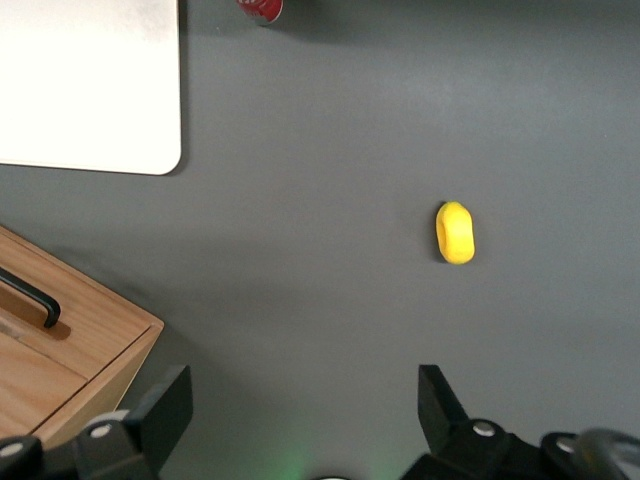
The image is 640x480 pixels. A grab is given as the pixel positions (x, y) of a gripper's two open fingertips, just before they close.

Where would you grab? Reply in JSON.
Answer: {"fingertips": [[429, 234], [474, 228]]}

